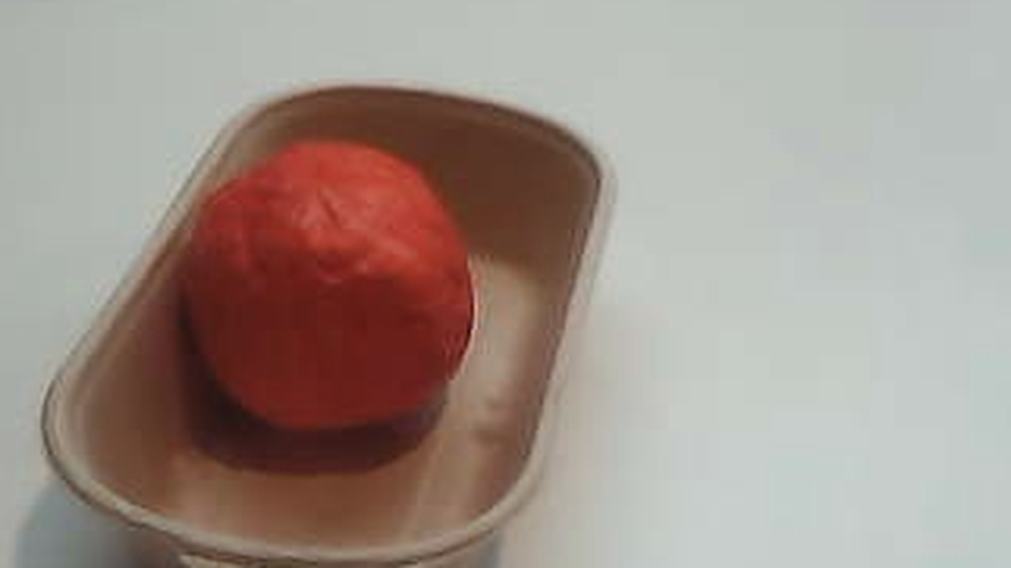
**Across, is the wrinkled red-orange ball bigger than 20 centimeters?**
No

